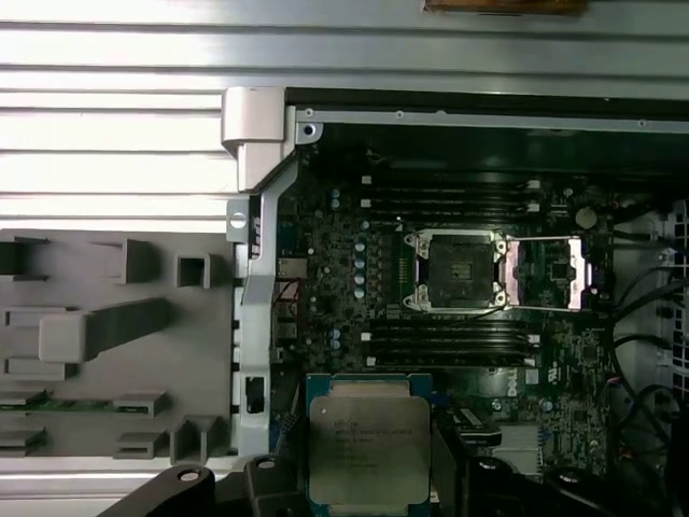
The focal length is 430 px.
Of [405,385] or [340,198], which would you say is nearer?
[405,385]

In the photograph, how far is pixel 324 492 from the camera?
0.150 meters

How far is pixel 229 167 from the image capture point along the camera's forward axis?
399 mm

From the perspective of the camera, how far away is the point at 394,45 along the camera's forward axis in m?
0.403

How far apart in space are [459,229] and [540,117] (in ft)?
0.516

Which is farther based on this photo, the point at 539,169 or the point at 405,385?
the point at 539,169

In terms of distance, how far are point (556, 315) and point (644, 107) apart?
0.673 ft

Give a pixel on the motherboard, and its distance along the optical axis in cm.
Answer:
(355, 312), 38.4 cm

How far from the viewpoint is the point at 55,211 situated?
0.396 m

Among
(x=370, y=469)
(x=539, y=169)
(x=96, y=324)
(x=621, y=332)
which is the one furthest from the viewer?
(x=621, y=332)

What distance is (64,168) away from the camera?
0.395m

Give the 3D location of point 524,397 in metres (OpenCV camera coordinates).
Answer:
(0.166, 0.122, 0.388)

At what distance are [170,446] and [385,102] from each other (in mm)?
318

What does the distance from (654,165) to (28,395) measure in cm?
56.9

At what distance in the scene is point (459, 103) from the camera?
0.235 m

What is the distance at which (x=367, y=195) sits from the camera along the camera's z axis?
0.378 m

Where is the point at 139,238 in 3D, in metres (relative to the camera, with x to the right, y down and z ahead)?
(-0.189, -0.024, 0.394)

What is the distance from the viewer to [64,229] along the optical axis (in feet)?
1.281
